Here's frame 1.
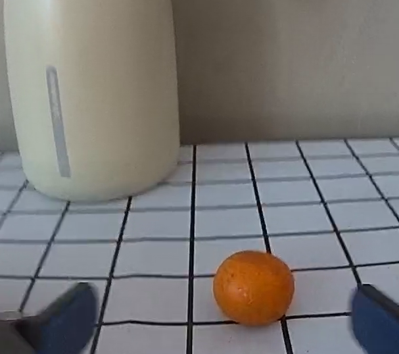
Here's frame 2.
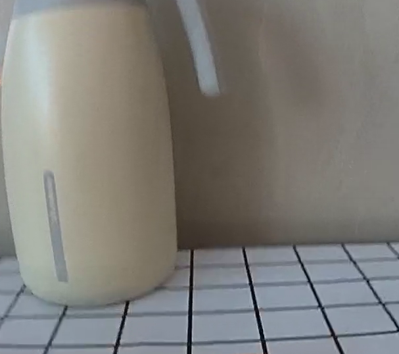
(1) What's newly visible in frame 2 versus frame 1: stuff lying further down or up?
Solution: up
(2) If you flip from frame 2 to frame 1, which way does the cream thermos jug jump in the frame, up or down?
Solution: up
